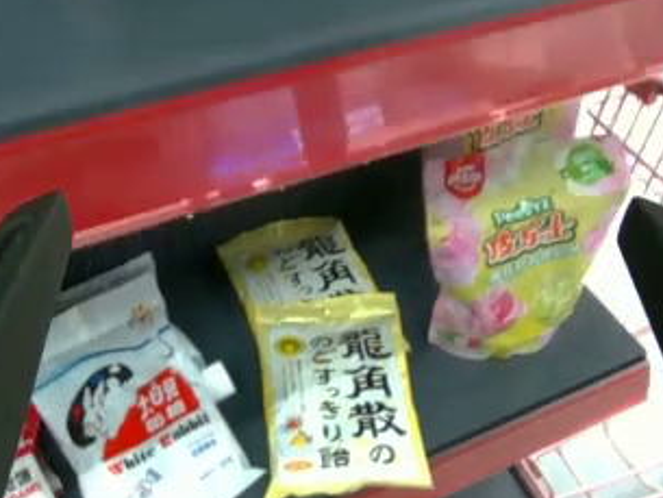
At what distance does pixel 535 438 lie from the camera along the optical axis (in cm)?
64.2

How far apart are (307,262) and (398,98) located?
44.7 cm

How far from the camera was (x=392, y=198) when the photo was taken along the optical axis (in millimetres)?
779

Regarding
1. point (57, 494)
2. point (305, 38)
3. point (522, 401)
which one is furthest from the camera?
point (522, 401)

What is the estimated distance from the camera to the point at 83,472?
1.750 feet

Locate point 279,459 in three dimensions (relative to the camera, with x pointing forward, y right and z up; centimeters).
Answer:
(55.7, -4.2, -16.6)

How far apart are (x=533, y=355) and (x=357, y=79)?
1.551 feet

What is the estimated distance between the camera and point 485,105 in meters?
0.280

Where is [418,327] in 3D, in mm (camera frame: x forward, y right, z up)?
(677, 81, -75)

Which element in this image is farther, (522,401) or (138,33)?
(522,401)

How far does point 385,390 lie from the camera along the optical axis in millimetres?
603

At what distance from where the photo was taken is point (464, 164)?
56.2 centimetres

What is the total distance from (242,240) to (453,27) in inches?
19.04

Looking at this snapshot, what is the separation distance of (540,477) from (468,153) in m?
0.576

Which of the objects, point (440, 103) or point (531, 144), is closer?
point (440, 103)

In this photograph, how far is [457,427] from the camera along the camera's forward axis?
2.012ft

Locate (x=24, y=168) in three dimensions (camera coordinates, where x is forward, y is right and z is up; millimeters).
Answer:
(220, -97, 25)

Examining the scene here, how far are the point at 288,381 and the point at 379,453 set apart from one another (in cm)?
9.8

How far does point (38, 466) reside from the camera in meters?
0.522

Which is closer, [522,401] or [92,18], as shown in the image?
[92,18]

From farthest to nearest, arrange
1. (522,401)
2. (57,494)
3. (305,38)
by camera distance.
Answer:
(522,401) → (57,494) → (305,38)

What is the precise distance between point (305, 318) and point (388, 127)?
40.6 cm

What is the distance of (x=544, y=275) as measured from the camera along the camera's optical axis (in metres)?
0.614
